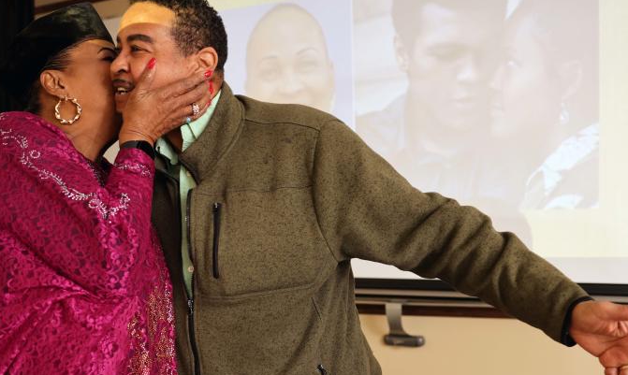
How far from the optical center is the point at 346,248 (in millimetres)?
1228

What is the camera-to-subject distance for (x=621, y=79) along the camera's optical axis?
2333 millimetres

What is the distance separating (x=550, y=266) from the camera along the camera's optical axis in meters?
1.15

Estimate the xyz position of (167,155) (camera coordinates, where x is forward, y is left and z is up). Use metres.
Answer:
(1.25, 0.29, 0.06)

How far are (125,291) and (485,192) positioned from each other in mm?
1811

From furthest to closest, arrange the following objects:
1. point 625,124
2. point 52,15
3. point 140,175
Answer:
point 625,124
point 52,15
point 140,175

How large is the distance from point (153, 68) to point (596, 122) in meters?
1.78

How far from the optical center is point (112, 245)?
102cm

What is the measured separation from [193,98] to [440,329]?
1.84 m

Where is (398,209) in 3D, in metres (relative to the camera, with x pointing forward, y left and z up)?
(1.19, -0.16, -0.04)

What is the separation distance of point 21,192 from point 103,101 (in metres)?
0.32

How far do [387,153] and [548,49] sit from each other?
75cm

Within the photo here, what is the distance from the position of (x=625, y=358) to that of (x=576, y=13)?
5.64 feet

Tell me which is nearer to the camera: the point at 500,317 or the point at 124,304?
the point at 124,304

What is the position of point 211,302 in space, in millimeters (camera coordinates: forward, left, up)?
(1163, 192, -215)

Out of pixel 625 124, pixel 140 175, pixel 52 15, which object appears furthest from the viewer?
pixel 625 124

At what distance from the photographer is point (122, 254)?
1027 mm

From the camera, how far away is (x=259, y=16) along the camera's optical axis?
296 centimetres

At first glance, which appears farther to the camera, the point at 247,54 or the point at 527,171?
the point at 247,54

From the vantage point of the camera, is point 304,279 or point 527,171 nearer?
point 304,279

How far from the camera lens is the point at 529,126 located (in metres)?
2.47

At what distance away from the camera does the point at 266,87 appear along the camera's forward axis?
116 inches

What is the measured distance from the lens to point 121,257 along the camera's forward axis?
1025 millimetres
